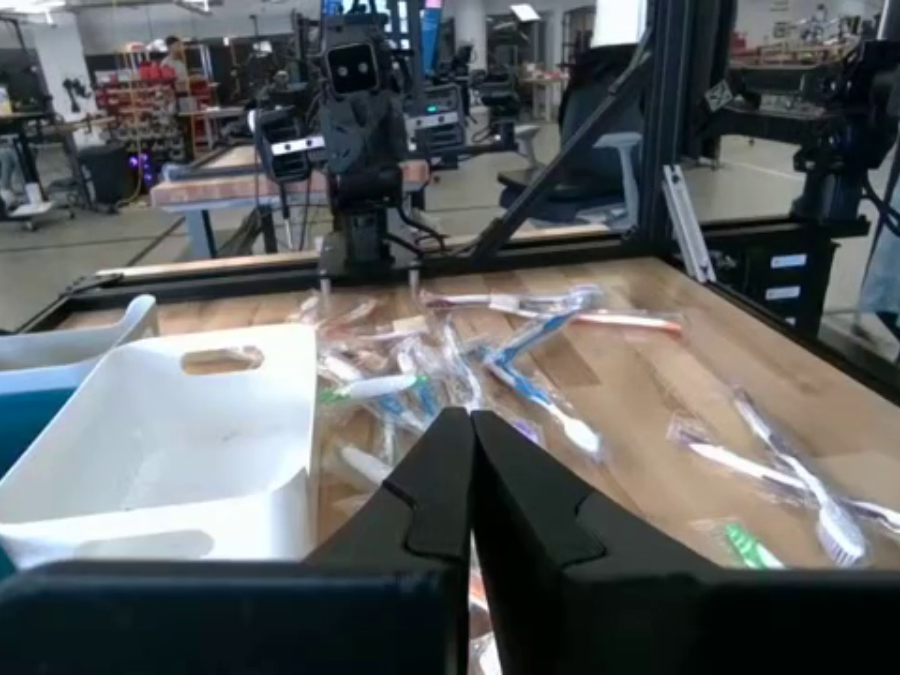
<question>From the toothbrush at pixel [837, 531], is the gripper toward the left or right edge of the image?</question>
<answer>Left.</answer>
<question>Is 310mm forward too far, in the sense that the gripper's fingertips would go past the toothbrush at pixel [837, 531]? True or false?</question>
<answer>True.</answer>
